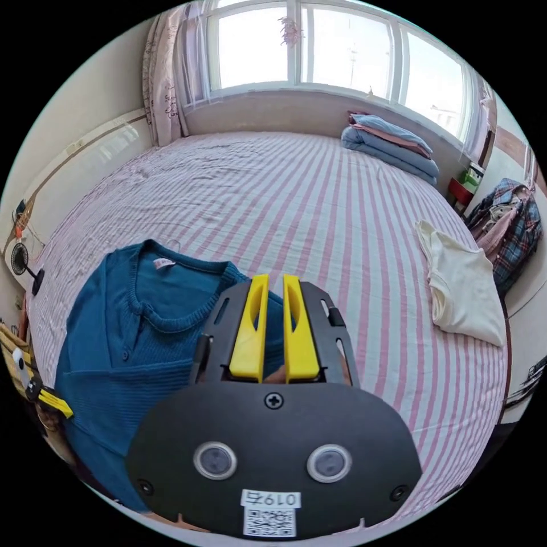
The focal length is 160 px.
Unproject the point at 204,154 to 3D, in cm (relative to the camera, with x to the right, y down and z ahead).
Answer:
(-51.7, -88.6, 88.6)

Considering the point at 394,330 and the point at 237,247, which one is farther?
the point at 237,247

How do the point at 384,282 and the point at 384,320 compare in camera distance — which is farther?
the point at 384,282

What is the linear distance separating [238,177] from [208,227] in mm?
334

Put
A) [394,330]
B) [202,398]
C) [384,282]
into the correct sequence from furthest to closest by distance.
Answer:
[384,282]
[394,330]
[202,398]

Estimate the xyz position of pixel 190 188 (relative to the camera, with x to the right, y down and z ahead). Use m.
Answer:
(-0.378, -0.391, 0.582)

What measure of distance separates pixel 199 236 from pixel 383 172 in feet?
3.205

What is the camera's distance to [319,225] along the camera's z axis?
1.399ft

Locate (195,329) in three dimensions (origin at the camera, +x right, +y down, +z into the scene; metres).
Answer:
(-0.154, 0.095, 0.272)

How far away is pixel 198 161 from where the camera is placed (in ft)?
2.633

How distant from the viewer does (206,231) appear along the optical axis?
0.420 m

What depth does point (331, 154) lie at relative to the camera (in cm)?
79.2

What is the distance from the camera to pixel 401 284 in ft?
1.053

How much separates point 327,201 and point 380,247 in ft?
0.771

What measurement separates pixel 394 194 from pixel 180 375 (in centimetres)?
95.0

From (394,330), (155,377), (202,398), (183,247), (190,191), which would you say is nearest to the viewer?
(202,398)

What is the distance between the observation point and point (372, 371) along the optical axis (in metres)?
0.228

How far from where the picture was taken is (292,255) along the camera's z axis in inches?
14.62

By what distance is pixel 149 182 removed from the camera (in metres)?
0.728

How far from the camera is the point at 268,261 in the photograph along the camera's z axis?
36.4 cm

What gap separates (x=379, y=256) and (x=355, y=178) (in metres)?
0.494

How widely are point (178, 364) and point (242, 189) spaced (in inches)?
22.68

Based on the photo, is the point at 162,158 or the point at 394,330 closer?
the point at 394,330
